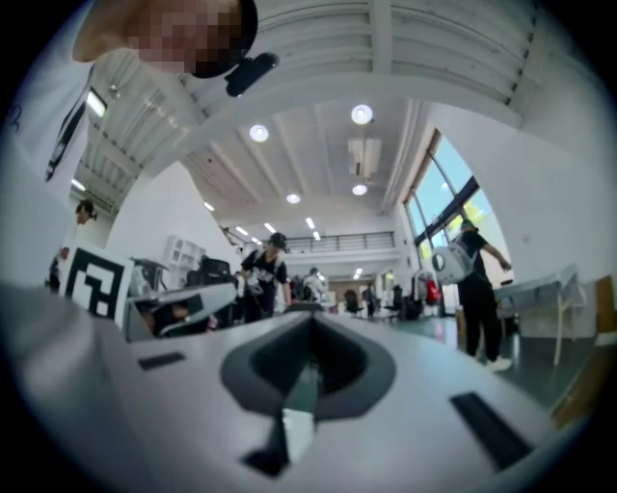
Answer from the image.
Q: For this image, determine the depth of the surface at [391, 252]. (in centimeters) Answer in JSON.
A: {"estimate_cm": 594.9}
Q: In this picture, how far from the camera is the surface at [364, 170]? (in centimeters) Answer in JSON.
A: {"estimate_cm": 500.5}
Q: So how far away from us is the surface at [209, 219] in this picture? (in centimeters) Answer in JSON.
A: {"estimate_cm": 393.1}
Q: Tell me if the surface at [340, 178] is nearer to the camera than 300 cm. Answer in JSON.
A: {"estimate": false}
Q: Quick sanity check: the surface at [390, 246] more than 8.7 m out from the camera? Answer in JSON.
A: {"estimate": false}
